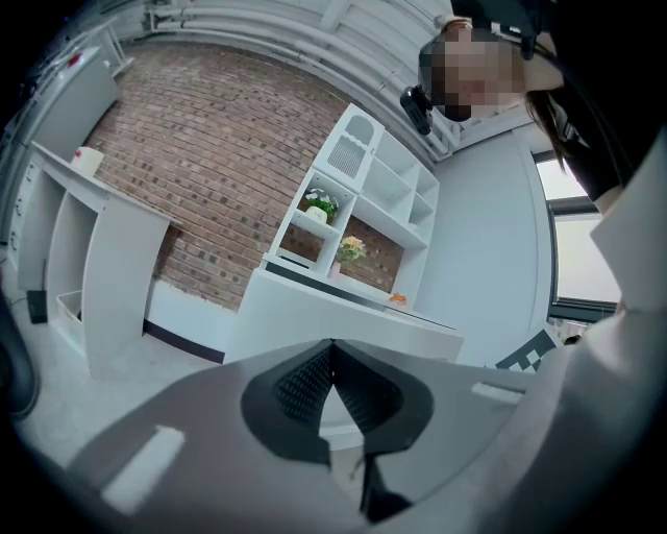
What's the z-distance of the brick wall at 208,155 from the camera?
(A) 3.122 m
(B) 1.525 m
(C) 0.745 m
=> C
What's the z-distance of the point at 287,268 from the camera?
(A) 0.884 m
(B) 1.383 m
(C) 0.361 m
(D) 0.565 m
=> C
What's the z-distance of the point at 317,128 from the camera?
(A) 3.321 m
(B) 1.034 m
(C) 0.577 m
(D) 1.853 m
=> B
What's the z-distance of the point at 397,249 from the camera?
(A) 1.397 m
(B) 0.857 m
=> A
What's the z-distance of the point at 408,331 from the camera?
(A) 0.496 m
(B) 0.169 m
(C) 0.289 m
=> B
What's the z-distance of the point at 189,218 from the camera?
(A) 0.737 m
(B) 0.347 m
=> A
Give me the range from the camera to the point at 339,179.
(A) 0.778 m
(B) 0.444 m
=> A
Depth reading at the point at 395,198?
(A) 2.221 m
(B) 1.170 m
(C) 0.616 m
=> B
